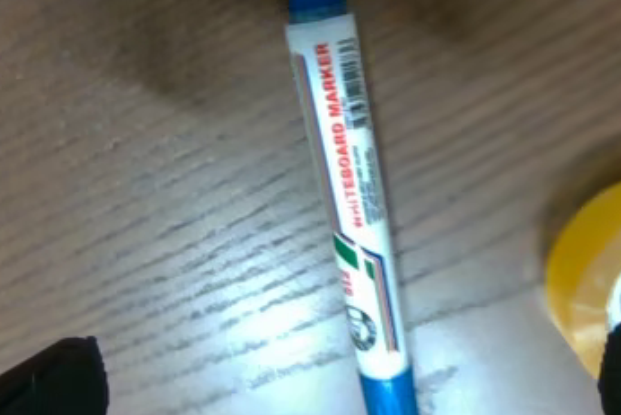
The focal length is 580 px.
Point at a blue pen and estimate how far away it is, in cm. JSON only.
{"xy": [320, 29], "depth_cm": 12.6}
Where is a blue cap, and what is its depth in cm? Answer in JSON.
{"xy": [388, 394], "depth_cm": 15.9}
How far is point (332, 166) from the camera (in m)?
0.138
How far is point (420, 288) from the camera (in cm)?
16.2
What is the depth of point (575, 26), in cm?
14.2
